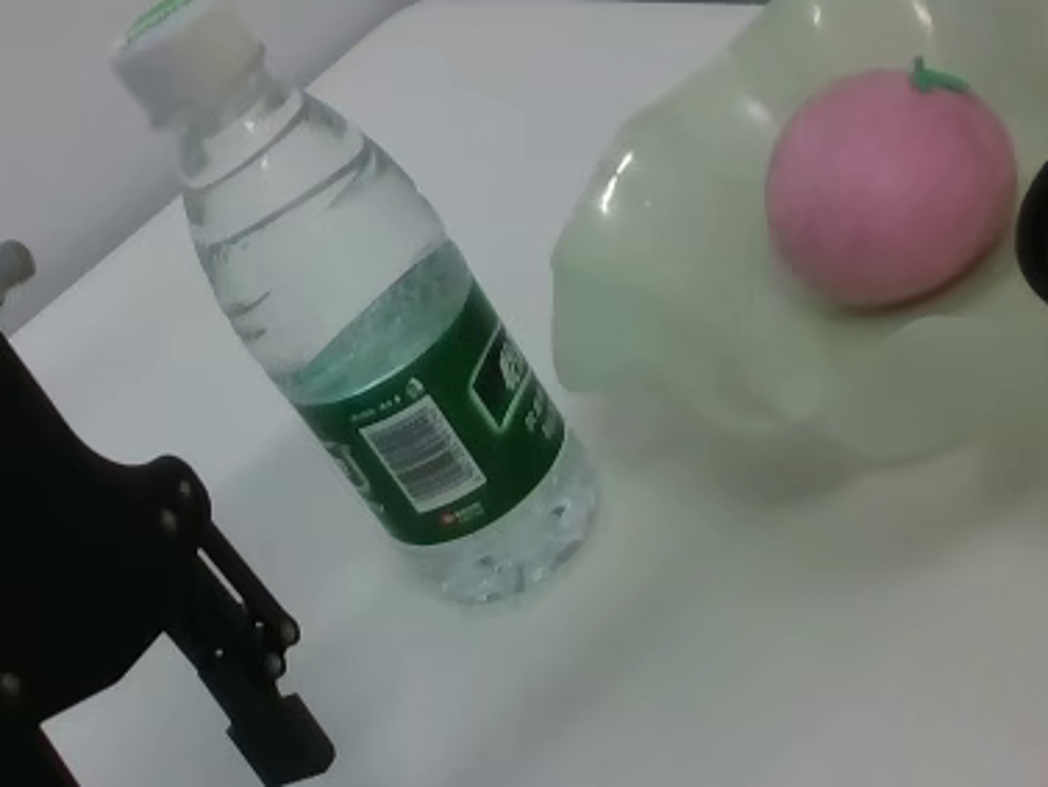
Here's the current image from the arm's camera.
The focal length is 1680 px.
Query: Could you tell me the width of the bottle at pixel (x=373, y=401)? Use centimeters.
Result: 5.9cm.
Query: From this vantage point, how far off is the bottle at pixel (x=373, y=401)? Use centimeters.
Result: 42.6cm.
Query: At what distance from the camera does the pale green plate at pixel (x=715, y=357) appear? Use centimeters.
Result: 47.5cm.
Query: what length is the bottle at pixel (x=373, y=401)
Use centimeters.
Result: 18.0cm.
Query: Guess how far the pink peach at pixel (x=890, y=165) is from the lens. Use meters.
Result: 0.438m.
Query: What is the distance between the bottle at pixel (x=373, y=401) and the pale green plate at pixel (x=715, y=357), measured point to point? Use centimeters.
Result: 10.8cm.
